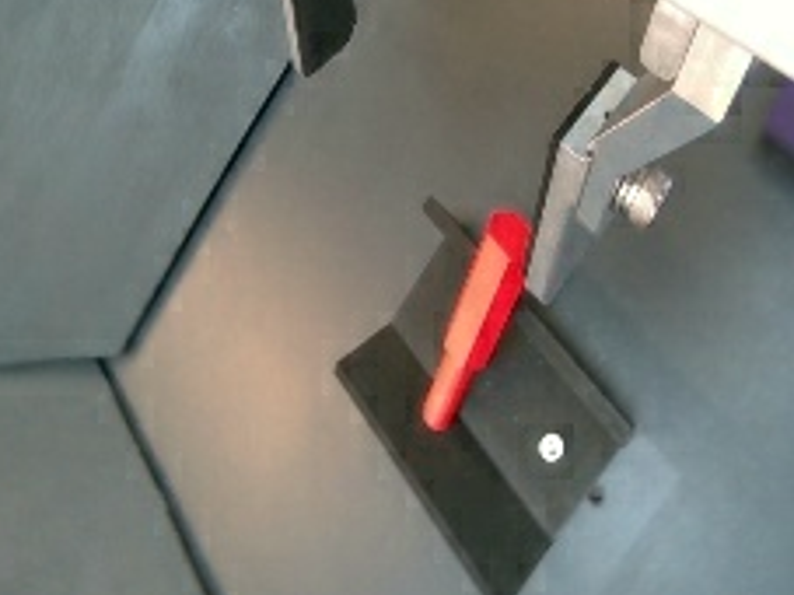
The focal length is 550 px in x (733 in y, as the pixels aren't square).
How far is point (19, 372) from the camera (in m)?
0.387
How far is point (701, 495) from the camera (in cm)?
24.6
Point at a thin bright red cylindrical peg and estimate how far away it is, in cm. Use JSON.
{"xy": [494, 285], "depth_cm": 21.7}
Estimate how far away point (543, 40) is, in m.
0.303
